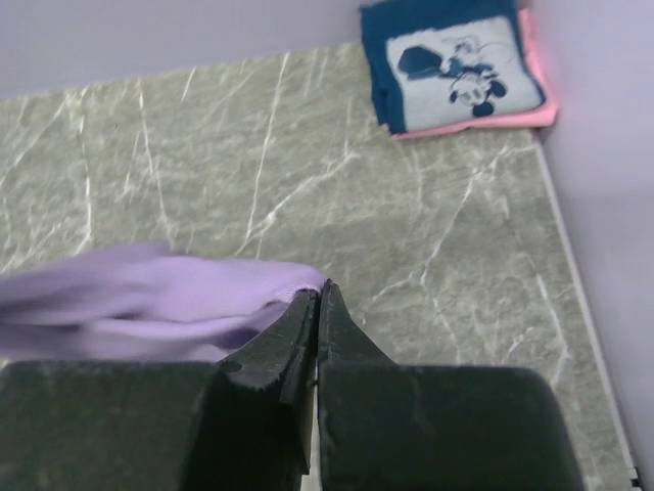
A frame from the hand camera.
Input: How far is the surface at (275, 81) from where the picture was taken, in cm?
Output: 61.0 cm
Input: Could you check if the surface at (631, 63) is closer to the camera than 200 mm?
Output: Nope
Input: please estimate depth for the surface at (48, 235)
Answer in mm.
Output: 568 mm
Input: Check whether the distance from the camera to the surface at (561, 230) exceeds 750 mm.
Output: Nope
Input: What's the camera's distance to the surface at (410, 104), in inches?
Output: 20.1 in
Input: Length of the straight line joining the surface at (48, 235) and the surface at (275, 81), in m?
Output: 0.399 m
